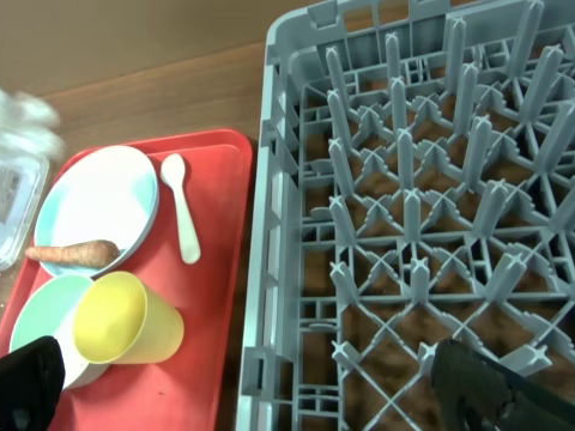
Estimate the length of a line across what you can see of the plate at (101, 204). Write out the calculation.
Physical size ≈ 18.3 cm
Opposite edges: (52, 275), (143, 153)
Apparent size = √((143 - 52)² + (275 - 153)²) = 152 px
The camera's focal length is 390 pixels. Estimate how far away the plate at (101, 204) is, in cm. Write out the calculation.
Depth = focal length · physical size / apparent size = 390 · 18.3 / 152 = 47.0 cm
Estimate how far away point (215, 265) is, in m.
0.40
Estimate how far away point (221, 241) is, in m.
0.41
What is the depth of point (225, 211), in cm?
42.9
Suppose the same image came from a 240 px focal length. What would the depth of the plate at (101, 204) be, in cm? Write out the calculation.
Depth = focal length · physical size / apparent size = 240 · 18.3 / 152 = 28.9 cm
